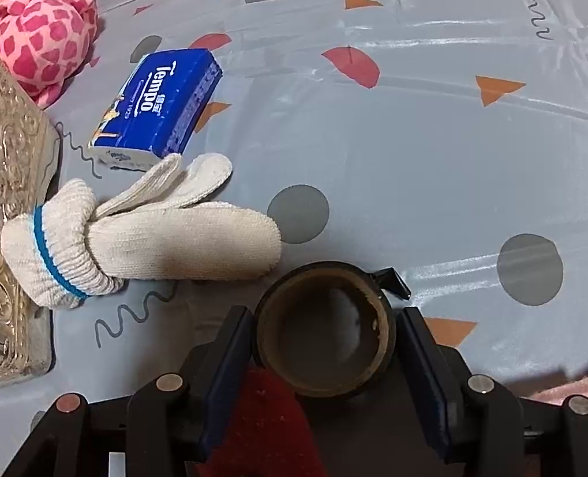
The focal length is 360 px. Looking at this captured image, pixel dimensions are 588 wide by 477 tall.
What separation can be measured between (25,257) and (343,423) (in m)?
0.143

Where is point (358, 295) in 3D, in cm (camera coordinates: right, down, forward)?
(2.3, 2.1, 12.4)

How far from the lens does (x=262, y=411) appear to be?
0.098 metres

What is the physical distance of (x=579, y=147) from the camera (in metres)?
0.130

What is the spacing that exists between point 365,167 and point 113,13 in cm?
34.9

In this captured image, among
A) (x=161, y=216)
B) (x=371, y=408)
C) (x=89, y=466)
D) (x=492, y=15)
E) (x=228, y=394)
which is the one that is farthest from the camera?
(x=492, y=15)

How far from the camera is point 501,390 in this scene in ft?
0.228

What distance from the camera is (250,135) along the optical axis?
6.80 inches

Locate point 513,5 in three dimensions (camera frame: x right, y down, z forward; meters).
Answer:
(0.150, -0.162, 0.172)

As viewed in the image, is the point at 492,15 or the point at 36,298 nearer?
the point at 36,298

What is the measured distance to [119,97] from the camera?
0.175 meters

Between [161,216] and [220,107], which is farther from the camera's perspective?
[220,107]

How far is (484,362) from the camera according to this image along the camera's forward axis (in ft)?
0.360

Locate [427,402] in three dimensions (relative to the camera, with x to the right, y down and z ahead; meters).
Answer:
(0.033, 0.042, 0.079)

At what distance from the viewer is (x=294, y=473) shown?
0.282 ft

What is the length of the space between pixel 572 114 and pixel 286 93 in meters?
0.157

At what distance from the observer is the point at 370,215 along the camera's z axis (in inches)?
5.63

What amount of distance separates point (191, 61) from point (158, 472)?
0.616ft

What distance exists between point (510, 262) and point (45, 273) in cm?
19.1

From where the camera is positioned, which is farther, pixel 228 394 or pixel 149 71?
pixel 149 71

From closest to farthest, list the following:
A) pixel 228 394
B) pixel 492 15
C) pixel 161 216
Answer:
pixel 228 394, pixel 161 216, pixel 492 15

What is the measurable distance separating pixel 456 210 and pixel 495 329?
5.1cm

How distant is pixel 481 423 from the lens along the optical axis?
0.063 meters
